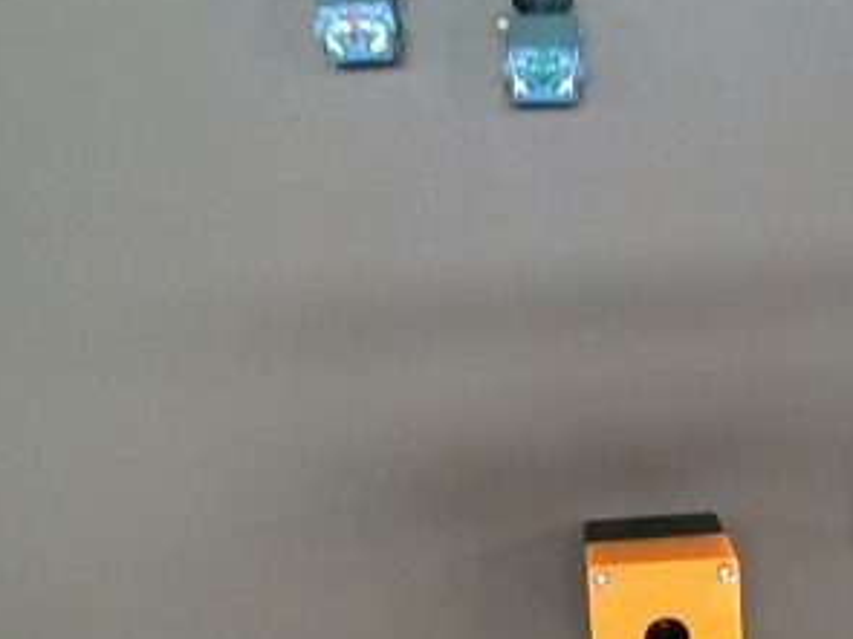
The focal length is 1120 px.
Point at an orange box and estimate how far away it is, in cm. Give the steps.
Position in the image: (663, 582)
Edges: (590, 619), (737, 609)
Size in the image = √((737 − 590)² + (619 − 609)²) = 147 px
Physical size ≈ 7.0 cm
Depth = focal length × physical size ÷ size in the image = 1120 × 7.0 ÷ 147 = 53.3 cm
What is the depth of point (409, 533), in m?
0.594
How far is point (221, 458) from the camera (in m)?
0.585
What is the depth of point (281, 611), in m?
0.604
